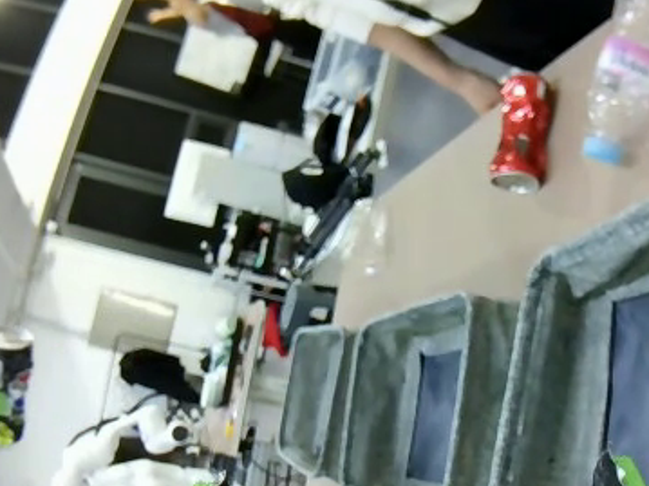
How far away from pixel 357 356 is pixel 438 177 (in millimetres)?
299

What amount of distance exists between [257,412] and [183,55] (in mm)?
3210

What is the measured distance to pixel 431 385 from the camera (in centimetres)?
77.7

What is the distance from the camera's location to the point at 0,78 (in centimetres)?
456.5

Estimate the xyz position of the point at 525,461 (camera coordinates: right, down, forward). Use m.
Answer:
(0.152, 0.166, 0.469)

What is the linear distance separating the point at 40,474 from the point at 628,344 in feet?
17.838

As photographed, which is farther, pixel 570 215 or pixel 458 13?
pixel 458 13

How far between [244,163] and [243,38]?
3.237 ft

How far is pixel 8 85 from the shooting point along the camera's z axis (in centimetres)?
458.3

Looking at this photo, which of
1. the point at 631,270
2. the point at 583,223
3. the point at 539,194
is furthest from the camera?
the point at 539,194

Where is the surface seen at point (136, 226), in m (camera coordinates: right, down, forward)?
(-1.498, -0.148, 5.144)

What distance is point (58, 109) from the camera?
4721 millimetres

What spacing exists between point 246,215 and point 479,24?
15.354 feet

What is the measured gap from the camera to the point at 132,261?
5354 millimetres

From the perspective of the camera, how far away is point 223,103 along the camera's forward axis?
17.171 ft

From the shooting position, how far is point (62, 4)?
469.5 cm

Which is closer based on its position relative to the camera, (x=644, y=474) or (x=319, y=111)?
(x=644, y=474)

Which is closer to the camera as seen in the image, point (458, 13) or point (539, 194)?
point (539, 194)

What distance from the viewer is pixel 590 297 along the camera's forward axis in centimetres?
50.6

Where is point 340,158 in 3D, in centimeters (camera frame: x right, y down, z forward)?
(5.1, -28.4, 220.2)

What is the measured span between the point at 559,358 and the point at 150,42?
16.805 feet

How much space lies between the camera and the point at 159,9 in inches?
193.73

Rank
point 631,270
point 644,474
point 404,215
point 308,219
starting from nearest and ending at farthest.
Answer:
point 644,474 < point 631,270 < point 404,215 < point 308,219
